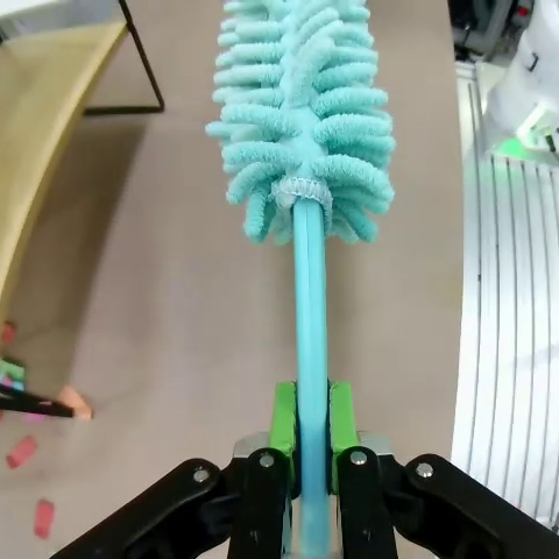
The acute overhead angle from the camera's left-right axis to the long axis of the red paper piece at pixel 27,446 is 41°.
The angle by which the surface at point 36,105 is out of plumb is 89°.
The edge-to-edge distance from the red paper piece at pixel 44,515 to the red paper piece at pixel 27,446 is 46 mm.
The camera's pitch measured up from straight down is 20°.
